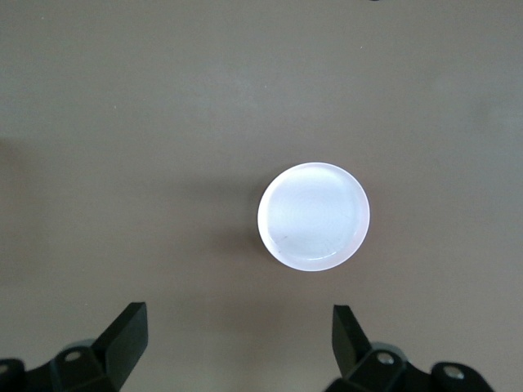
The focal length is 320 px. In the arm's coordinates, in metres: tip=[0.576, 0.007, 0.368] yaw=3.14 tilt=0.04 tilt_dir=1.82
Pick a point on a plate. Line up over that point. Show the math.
Plate: pixel (313, 211)
Spot straight below the gripper: (252, 197)
Gap right in the picture ≈ 0.103 m
Gap up in the picture ≈ -0.025 m
Picture right, in the arm's axes = (cos(yaw), sin(yaw)) = (cos(3.14), sin(3.14)) = (-1.000, 0.002)
Picture up, in the arm's axes = (-sin(yaw), cos(yaw)) = (-0.002, -1.000)
Move = gap right × picture right + gap up × picture up = 0.103 × (-1.000, 0.002) + (-0.025) × (-0.002, -1.000) = (-0.103, 0.025) m
Target = tip + move = (0.576, 0.007) + (-0.103, 0.025) = (0.473, 0.032) m
Length of the move = √((-0.103)² + 0.025²) = 0.106 m
Already lined up (within 0.02 m)? 0.106 ≥ 0.02, so no
